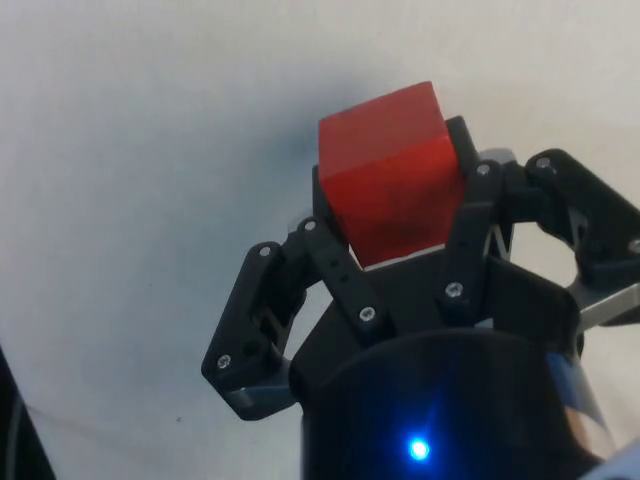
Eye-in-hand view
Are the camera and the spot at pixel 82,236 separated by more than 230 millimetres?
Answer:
Yes.
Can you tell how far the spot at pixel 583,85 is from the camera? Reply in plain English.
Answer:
Around 315 millimetres.
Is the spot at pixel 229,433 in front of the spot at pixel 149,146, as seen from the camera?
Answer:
No.
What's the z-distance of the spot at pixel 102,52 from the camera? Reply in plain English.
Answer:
Looks like 315 millimetres.
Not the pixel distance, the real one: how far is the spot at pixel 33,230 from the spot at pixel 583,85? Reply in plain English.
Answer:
approx 332 millimetres
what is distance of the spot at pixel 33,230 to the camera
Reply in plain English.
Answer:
Somewhere near 387 millimetres.
